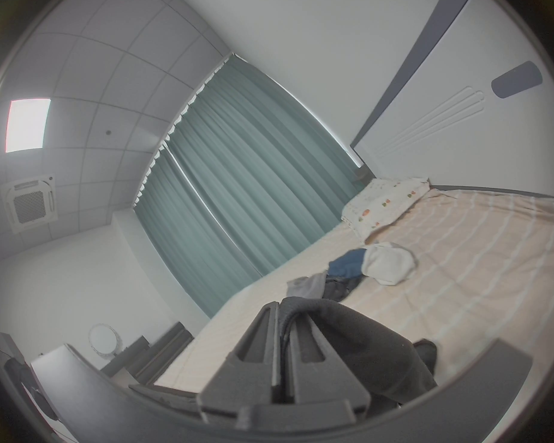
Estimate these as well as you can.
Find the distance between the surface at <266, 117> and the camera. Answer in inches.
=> 61 in.
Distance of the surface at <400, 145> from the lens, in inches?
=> 22 in.
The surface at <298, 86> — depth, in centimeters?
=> 109 cm.
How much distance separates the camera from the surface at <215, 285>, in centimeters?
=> 228 cm.
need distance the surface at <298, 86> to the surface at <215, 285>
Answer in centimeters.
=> 276 cm.
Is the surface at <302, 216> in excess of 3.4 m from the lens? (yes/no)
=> No.
